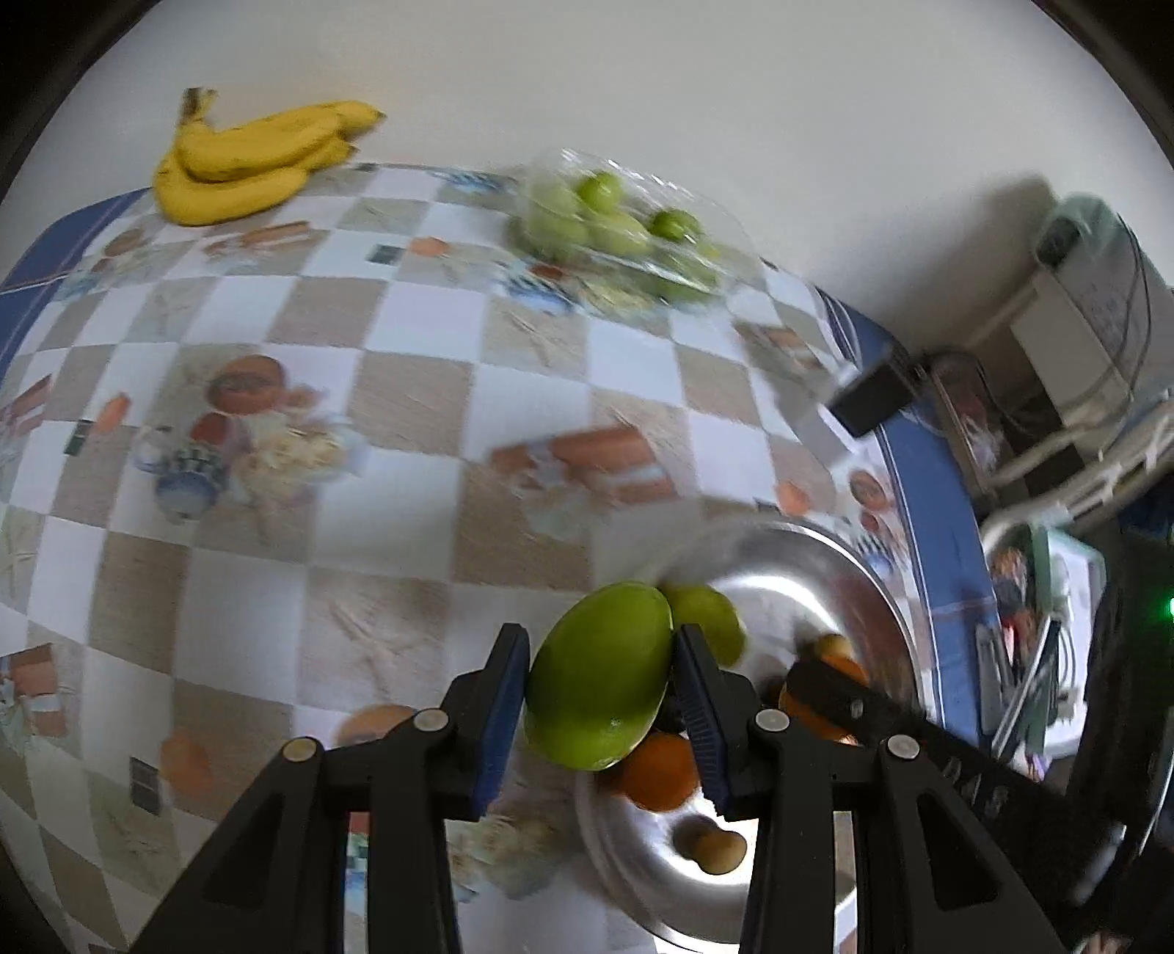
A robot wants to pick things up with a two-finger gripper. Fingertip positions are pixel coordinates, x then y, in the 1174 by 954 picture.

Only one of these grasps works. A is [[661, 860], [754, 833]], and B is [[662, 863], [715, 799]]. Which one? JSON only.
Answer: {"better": "A", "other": "slips"}

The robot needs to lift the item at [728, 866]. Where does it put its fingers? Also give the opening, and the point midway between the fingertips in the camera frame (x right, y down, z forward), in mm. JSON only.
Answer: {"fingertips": [[688, 887], [732, 809]], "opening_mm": 48, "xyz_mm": [57, 164, 174]}

